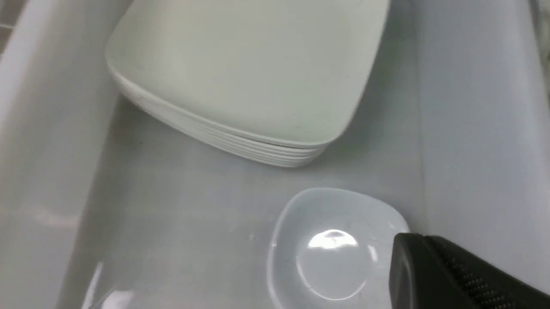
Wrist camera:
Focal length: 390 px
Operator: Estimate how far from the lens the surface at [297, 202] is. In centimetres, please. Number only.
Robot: 36
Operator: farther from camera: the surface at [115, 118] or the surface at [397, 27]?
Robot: surface at [397, 27]
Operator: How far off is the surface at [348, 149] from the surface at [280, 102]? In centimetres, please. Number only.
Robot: 11
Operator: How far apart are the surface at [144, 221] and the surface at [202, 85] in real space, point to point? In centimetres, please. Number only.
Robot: 14
